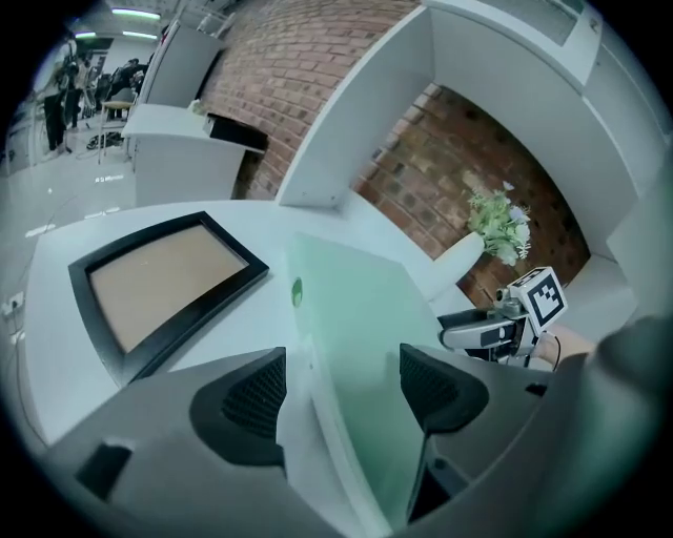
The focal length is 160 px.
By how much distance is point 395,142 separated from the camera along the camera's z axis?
1.324ft

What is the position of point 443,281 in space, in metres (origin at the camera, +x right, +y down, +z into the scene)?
(0.240, 0.029, 0.337)

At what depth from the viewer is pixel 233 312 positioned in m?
0.119

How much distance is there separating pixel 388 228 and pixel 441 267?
0.574 feet

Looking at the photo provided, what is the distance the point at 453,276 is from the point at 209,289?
1.403ft

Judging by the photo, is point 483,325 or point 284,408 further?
point 483,325

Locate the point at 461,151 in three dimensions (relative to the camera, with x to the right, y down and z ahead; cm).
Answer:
(34.5, -33.8, 33.1)

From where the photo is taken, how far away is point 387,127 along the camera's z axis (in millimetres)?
322

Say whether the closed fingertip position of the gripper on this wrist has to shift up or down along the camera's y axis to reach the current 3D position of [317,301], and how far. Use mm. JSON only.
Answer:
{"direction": "up", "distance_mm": 27}

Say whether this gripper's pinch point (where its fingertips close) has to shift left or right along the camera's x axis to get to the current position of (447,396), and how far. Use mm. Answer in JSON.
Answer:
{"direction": "right", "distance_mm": 32}

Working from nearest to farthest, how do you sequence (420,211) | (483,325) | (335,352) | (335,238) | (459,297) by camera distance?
(335,352), (483,325), (335,238), (459,297), (420,211)

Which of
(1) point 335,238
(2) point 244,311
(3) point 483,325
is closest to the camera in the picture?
(2) point 244,311

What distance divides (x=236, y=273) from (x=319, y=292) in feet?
0.261

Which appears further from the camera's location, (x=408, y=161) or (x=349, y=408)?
(x=408, y=161)

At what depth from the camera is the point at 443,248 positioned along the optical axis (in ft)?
1.446

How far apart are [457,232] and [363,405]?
507 mm

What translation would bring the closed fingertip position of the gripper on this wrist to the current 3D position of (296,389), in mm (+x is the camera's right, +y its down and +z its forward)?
(-43, 40, -6)

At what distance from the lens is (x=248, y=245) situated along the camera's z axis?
17.9 cm

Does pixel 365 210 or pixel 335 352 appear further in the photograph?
pixel 365 210

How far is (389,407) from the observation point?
79 mm

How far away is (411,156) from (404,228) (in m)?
0.228

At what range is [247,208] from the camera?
0.227 meters

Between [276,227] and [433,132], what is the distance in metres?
0.518

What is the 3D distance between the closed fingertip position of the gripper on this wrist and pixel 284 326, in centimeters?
6.8

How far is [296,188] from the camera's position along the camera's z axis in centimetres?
29.3

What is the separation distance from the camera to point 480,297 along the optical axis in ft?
1.379

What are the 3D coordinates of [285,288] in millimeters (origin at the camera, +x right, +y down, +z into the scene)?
(-62, 22, 171)
